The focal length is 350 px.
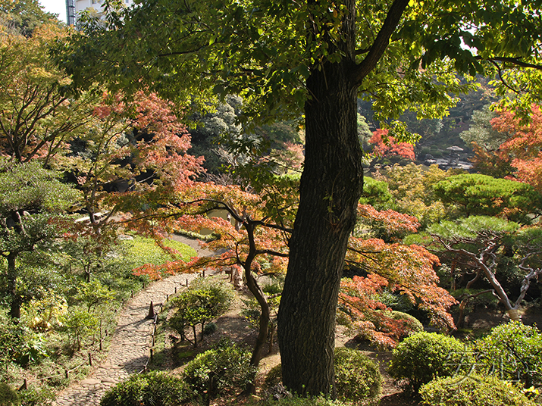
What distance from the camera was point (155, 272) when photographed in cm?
770

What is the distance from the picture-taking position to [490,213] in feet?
41.8

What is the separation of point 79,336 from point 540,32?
8.92 m

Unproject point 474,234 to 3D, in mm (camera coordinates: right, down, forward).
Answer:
(5550, 858, 9768)

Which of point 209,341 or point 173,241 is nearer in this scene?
point 209,341

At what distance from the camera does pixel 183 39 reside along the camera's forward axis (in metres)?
4.15

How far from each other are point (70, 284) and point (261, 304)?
4.67m

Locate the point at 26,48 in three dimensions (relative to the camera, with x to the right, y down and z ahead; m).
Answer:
(-6.36, -4.00, 9.01)

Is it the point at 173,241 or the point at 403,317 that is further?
the point at 173,241

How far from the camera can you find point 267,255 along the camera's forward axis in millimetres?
11875

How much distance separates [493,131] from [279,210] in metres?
26.0

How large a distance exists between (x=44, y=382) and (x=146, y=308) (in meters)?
4.40

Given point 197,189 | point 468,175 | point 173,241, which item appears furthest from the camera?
point 173,241

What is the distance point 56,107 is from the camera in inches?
432

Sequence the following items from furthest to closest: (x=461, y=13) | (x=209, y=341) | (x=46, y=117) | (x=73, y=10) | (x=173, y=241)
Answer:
(x=73, y=10)
(x=173, y=241)
(x=46, y=117)
(x=209, y=341)
(x=461, y=13)

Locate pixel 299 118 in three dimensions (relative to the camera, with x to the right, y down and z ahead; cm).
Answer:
(46, -135, 567)

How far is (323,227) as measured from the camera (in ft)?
11.3

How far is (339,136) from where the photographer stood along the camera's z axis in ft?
11.0

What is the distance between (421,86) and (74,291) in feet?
31.3

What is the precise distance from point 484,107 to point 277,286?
85.1 feet

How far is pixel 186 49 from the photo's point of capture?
154 inches

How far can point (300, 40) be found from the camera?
10.1 feet

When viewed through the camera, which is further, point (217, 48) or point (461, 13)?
point (217, 48)
